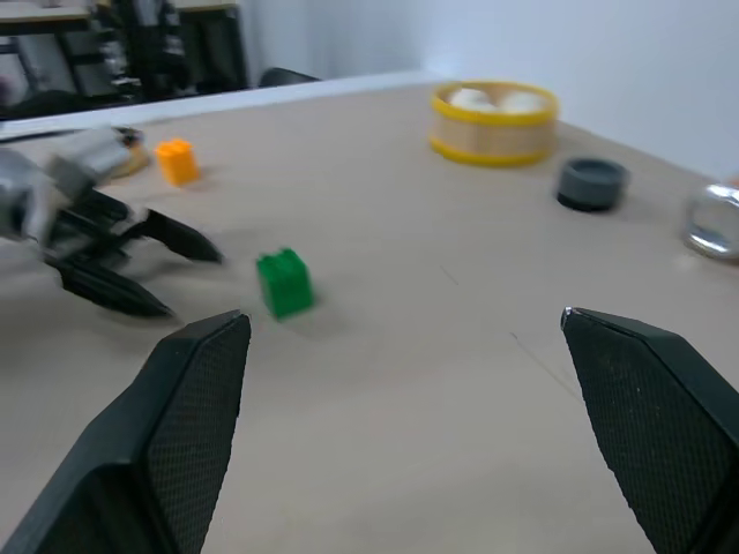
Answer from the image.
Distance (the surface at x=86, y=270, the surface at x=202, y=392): 29.9 centimetres
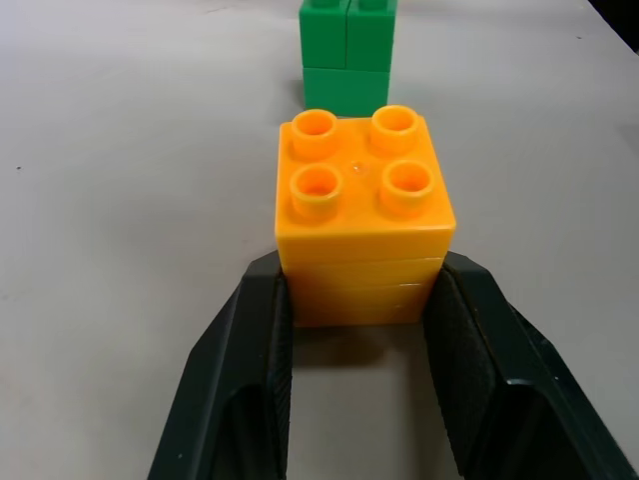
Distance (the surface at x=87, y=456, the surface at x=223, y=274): 4.4 centimetres
